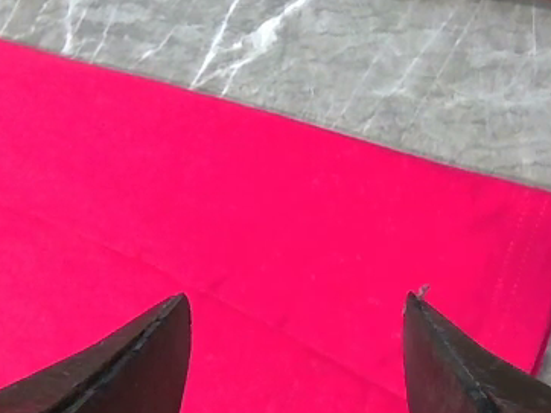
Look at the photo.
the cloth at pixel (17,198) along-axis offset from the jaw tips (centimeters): 16.8
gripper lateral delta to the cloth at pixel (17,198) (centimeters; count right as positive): -17.8
